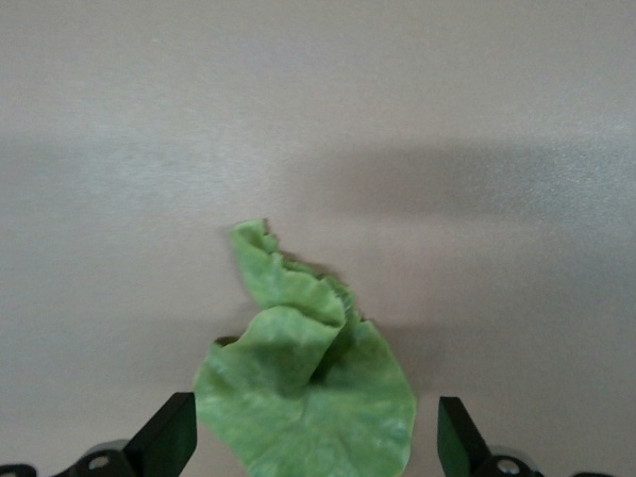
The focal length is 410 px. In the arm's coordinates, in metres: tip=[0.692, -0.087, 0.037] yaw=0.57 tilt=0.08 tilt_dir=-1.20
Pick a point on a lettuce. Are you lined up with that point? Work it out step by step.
Lettuce: pixel (302, 374)
Spot straight below the gripper: (323, 374)
Offset right in the picture ≈ -0.010 m
Offset up in the picture ≈ 0.003 m
Picture right, in the arm's axes = (cos(yaw), sin(yaw)) = (cos(0.57), sin(0.57)) = (0.842, 0.540)
Picture up, in the arm's axes = (-sin(yaw), cos(yaw)) = (-0.540, 0.842)
Move = offset right · picture right + offset up · picture up = -0.010 · (0.842, 0.540) + 0.003 · (-0.540, 0.842) = (-0.010, -0.003) m
New position = tip + move = (0.692, -0.087) + (-0.010, -0.003) = (0.682, -0.090) m
Distance to move = √((-0.010)² + (-0.003)²) = 0.010 m
Lined up (within 0.02 m)? 0.010 < 0.02, so yes
